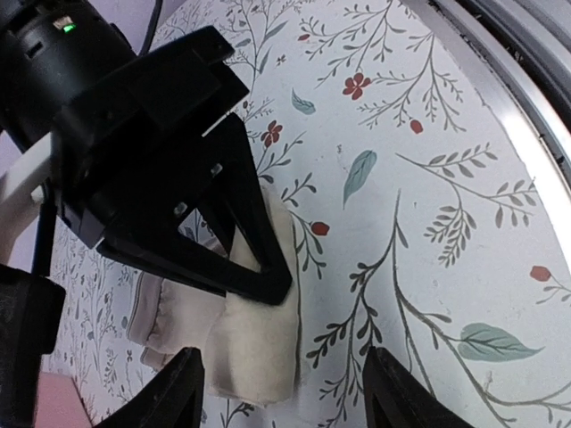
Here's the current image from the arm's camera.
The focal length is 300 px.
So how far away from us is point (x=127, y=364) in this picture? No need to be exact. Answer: about 9 in
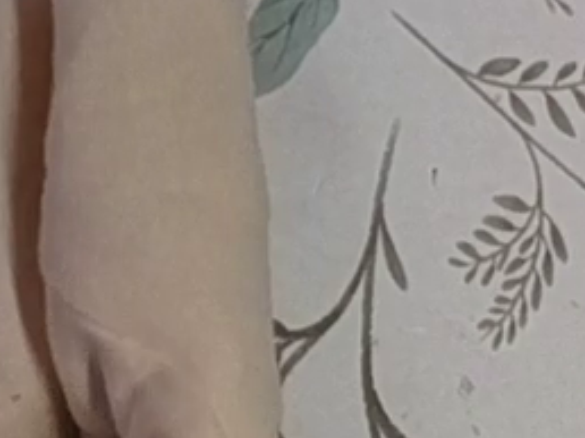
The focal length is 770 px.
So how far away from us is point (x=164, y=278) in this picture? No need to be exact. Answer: about 3 in
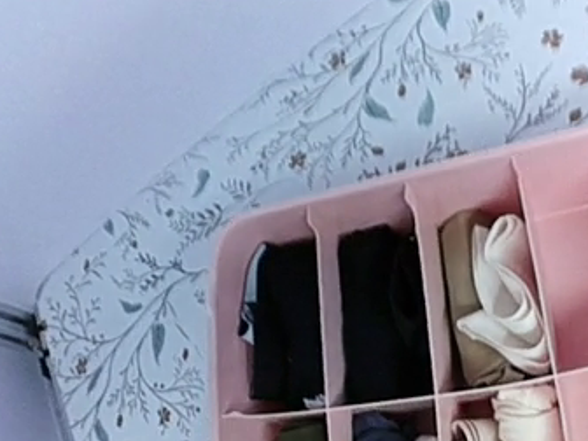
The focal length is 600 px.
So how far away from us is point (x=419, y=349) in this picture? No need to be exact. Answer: about 12 in
